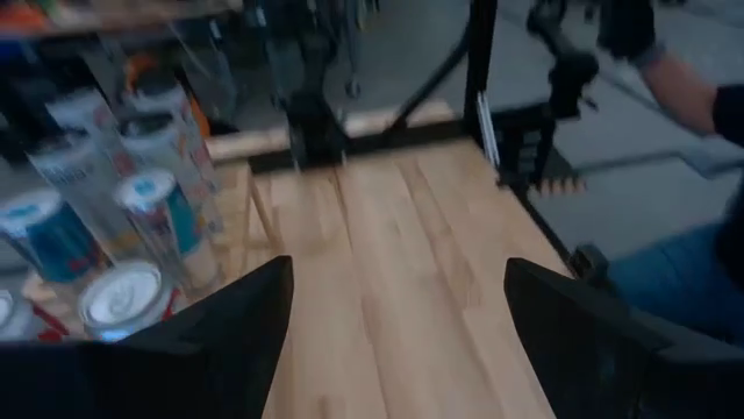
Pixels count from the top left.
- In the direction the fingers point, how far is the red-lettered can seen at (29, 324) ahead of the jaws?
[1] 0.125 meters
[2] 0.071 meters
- [1] 0.125 meters
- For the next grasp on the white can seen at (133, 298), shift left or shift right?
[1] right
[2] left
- [2] left
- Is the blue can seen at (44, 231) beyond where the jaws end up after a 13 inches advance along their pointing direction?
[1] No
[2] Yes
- [1] No
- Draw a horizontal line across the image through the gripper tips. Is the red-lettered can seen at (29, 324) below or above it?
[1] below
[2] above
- [1] below
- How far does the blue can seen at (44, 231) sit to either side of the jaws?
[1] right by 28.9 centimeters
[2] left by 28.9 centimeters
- [2] left by 28.9 centimeters
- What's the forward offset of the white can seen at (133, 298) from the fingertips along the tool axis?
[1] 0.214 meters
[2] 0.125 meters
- [2] 0.125 meters
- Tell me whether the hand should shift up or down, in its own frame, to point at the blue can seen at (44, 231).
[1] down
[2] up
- [1] down
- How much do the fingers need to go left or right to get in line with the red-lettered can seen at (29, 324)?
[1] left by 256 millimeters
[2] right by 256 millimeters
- [1] left by 256 millimeters
